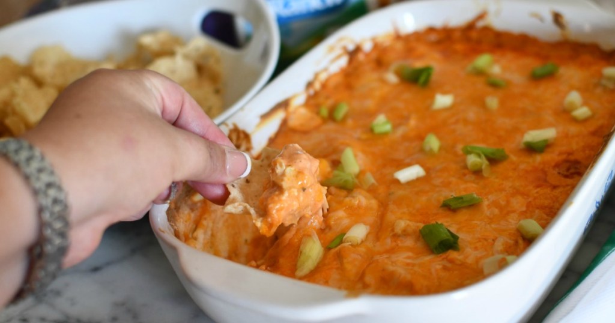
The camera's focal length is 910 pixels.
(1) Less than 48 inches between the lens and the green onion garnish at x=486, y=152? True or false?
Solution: True
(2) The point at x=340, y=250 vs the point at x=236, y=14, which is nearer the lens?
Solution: The point at x=340, y=250
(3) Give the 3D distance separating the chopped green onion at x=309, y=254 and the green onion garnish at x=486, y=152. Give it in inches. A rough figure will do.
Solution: Approx. 5 inches
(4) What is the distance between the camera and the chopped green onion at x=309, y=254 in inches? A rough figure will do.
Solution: Approx. 18 inches
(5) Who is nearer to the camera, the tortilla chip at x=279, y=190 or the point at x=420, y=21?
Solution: The tortilla chip at x=279, y=190
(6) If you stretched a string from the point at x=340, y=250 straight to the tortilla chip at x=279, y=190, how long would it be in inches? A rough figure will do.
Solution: Approx. 2 inches
